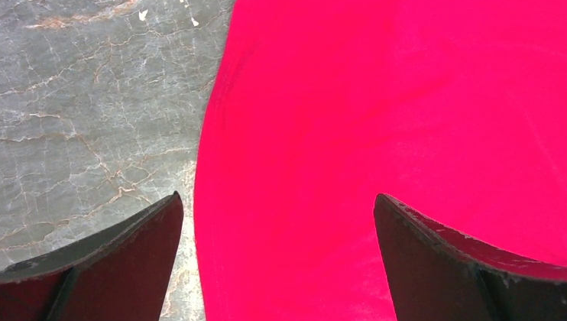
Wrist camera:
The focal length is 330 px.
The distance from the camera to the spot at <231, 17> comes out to 31cm.
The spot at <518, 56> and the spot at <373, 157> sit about 19cm from each other.
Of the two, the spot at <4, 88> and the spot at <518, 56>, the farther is the spot at <518, 56>.
